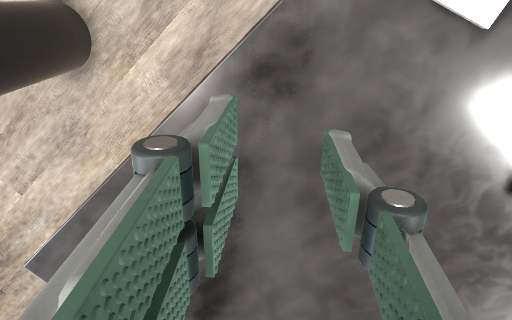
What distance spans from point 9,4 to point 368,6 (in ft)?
2.90

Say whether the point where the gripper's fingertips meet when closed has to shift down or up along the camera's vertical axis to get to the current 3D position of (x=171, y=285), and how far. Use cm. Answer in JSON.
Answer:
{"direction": "down", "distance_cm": 3.5}

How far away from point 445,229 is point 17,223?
4.941ft

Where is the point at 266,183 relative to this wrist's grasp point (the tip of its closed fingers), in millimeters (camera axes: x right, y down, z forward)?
(0, 20, 199)

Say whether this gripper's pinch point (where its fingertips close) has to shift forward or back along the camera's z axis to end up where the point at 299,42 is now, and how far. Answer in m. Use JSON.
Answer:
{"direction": "forward", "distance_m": 0.139}

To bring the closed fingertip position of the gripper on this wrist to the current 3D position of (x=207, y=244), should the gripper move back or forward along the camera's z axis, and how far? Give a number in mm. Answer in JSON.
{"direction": "back", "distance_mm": 33}

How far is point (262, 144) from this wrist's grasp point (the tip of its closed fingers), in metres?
0.18

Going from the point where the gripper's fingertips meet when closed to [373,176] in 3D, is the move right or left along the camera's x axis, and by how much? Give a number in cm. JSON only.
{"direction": "right", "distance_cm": 3.9}

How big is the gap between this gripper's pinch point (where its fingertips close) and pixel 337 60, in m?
0.18

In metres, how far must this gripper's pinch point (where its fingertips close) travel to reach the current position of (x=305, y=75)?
0.17

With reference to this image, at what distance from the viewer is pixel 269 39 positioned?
0.32 meters

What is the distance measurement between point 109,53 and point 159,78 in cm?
16.3

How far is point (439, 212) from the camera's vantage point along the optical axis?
374 millimetres

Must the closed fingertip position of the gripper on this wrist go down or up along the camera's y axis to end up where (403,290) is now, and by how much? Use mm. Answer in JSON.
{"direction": "down", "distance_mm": 29}

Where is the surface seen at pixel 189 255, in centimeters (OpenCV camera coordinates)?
(-2.5, 3.5, 13.4)

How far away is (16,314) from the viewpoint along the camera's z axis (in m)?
1.59

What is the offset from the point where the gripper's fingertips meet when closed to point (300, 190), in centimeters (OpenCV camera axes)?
(3.5, 2.7, 19.9)

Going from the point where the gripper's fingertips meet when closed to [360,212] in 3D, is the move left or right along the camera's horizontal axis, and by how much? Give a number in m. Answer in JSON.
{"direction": "right", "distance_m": 0.030}

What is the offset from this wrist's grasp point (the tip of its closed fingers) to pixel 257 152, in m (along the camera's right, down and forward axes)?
(-0.010, -0.012, 0.185)

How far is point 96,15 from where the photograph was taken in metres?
1.04
